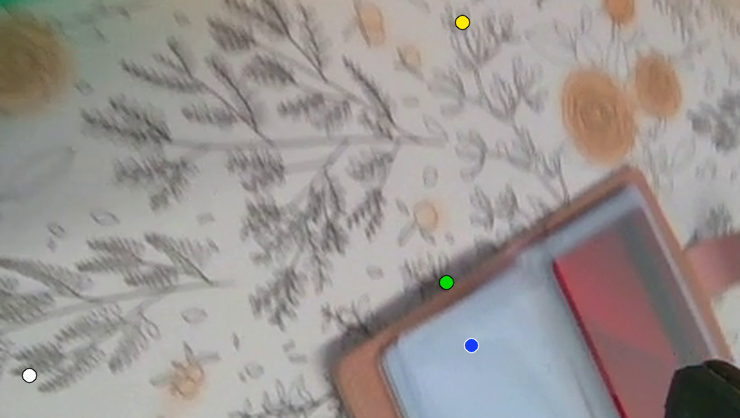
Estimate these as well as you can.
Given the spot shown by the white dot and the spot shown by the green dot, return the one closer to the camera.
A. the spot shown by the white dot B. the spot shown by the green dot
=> A.
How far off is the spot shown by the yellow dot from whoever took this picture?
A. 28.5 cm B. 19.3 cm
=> A.
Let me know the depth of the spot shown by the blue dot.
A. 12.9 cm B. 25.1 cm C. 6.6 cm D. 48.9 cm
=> B.
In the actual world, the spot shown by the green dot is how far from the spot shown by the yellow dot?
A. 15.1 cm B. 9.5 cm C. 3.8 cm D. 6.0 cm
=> B.
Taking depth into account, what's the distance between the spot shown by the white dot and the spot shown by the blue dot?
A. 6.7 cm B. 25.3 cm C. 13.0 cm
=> C.
